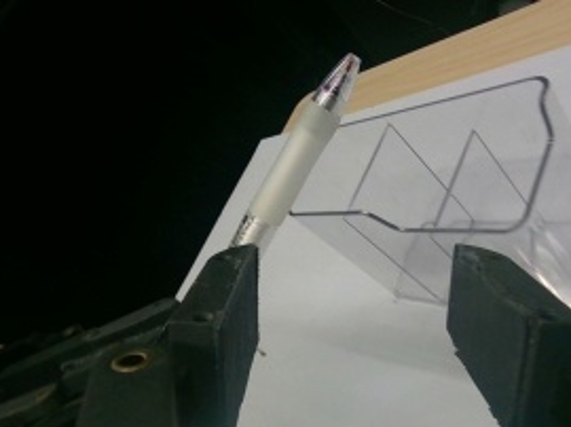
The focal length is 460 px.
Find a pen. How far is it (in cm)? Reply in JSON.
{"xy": [314, 132], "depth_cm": 13.4}
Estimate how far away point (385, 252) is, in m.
0.236
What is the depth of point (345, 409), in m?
0.287
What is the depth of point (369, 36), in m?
1.437
